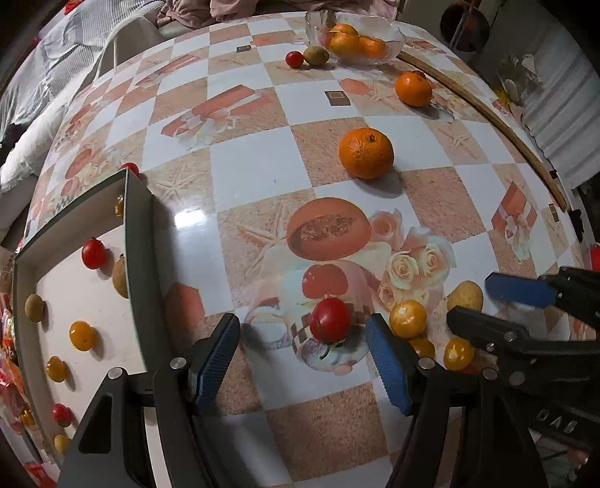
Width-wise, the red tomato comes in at 1in.
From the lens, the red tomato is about 4in away.
